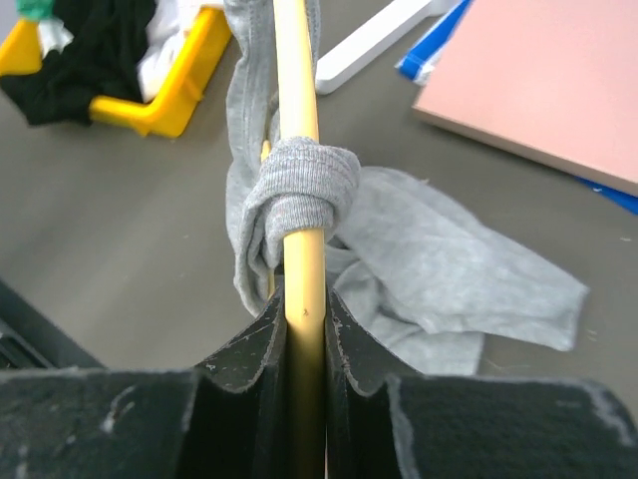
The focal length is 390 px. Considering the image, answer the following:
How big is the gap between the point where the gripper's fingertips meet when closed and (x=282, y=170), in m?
0.056

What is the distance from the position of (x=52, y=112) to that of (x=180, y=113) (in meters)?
0.130

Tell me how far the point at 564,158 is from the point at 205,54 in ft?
1.215

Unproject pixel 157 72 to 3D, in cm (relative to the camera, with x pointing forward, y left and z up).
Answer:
(40.4, 16.9, 17.8)

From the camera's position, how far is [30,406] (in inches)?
1.25

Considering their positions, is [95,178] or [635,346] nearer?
[635,346]

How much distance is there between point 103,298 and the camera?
1.279 feet

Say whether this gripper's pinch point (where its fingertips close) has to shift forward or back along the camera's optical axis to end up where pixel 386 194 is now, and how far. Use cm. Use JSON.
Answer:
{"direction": "forward", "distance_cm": 13.9}

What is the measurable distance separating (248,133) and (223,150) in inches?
10.47

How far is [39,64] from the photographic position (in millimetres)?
481

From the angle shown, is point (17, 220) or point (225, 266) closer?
point (225, 266)

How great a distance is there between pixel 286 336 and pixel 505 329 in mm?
241

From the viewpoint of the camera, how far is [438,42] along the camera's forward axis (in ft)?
1.320

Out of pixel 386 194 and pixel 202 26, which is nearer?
pixel 386 194

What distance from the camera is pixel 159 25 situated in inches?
15.96

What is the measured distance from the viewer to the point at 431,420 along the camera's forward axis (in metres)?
0.031

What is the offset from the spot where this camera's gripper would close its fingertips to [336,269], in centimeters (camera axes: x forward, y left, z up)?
(14.5, -1.7, 0.0)

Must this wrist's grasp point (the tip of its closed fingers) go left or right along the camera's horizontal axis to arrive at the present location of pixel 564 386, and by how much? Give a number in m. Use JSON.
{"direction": "right", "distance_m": 0.025}

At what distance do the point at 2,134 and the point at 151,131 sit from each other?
0.225 m

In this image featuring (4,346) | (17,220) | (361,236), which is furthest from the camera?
(17,220)

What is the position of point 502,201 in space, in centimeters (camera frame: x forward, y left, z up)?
(34.6, -16.4, 3.7)

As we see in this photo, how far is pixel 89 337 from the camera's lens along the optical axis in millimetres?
379

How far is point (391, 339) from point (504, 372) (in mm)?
92

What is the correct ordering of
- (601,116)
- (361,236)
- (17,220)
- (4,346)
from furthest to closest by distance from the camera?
(17,220), (4,346), (601,116), (361,236)

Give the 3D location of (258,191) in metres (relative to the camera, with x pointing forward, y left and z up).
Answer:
(0.115, 0.018, 0.015)

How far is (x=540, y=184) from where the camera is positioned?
1.131 feet

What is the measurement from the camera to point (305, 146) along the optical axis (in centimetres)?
11.1
